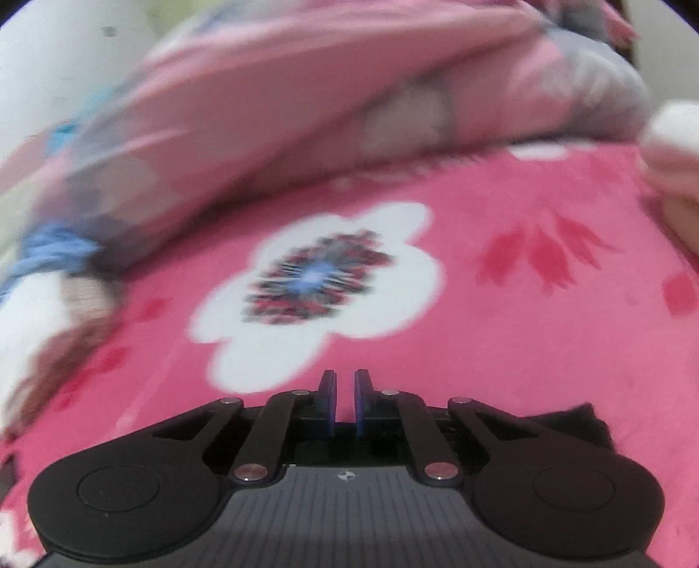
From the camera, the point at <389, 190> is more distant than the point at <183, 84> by 12 centimeters.
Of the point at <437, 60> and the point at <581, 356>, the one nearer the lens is the point at <581, 356>.
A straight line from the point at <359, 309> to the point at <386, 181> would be 23 centimeters long.
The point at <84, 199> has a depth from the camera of 36 centimeters.
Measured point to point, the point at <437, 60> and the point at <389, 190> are 20 centimeters apart.
